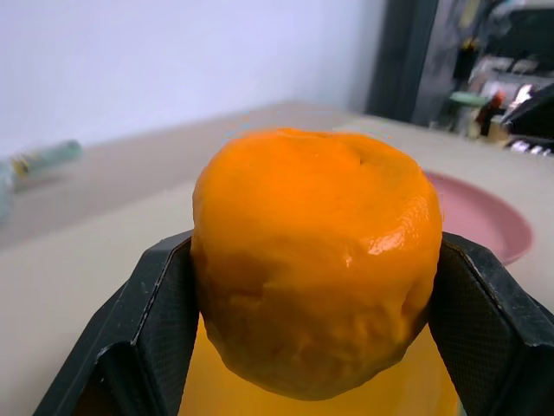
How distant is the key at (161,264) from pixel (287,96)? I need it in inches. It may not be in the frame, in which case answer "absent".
absent
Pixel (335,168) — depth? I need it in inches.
3.1 in.
